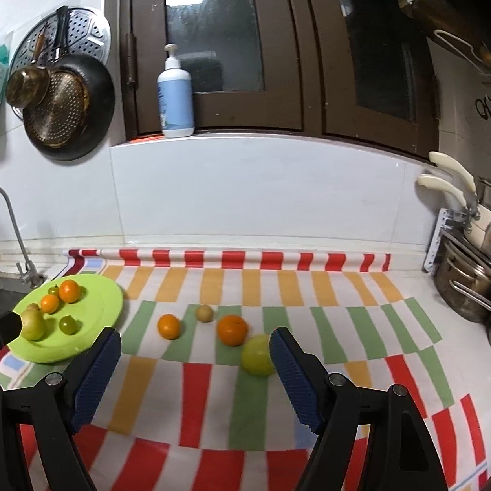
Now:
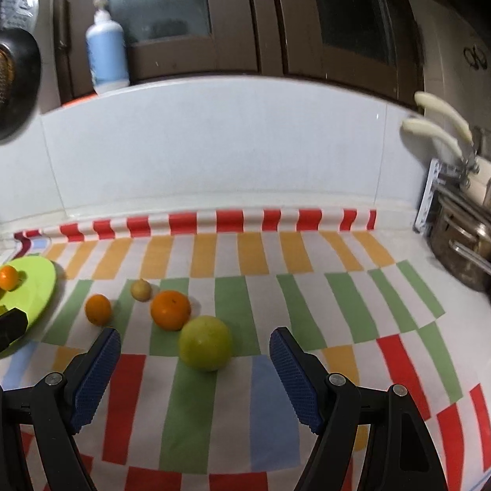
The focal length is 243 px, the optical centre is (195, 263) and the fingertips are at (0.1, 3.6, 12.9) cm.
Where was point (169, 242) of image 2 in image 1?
[220, 274]
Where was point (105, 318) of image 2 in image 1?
[176, 334]
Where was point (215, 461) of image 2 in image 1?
[270, 441]
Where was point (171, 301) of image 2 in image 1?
[236, 323]
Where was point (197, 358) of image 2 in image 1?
[255, 366]
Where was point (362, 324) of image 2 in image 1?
[374, 345]
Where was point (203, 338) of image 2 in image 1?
[261, 351]
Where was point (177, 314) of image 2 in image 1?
[240, 333]
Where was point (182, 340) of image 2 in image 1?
[243, 352]
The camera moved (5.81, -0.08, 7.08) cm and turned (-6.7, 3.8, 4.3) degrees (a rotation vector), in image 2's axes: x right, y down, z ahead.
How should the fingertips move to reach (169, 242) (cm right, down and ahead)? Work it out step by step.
Match in image 1: (220, 274)
Lens distortion: small
Corrected for the turn = (220, 274) rotated by (6.7, -3.8, -4.3) degrees = (204, 244)
Disparity in x = 204 - 169 = 35 px
Pixels from centre = 204 - 195 = 9 px
Depth = (focal length · move right - pixels from centre · move ahead) / disparity = (243 · 5.81 - 9 · 7.08) / 35 = (1411.83 - 63.72) / 35 = 1348.11 / 35 = 38.5 cm
Right of the camera = (x - centre x) · depth / focal length = (169 - 195) · 38.5 / 243 = -4.1 cm
Down from the camera = (y - centre y) · depth / focal length = (242 - 263) · 38.5 / 243 = -3.3 cm
From the fingertips = (right, down, depth) - fingertips = (-4.1, -3.3, 38.5) - (0.1, 3.6, 12.9) = (-4.2, -6.9, 25.6) cm
Would closing now pinch that exact spot? no
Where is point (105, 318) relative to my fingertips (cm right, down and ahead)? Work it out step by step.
Match in image 1: (176, 334)
Lens distortion: too large to triangulate
Estimated depth ≈ 25.0 cm
Right of the camera ≈ -9.9 cm
Down from the camera ≈ 6.1 cm
From the fingertips = (right, down, depth) - fingertips = (-9.9, 6.1, 25.0) - (0.1, 3.6, 12.9) = (-10.0, 2.5, 12.1) cm
Would closing now pinch that exact spot? no
